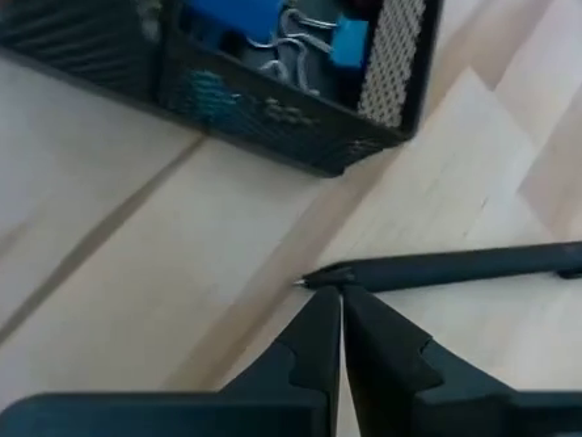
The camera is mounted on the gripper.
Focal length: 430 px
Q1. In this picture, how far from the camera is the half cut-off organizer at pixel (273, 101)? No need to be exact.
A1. Roughly 3 in

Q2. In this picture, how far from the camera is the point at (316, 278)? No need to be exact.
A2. Roughly 5 in

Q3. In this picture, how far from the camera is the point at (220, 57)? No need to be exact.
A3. Roughly 3 in

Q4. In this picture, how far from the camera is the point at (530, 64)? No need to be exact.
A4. Roughly 6 in

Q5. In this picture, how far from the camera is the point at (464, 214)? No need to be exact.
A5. Roughly 6 in

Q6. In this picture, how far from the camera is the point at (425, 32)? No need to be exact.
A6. Roughly 4 in

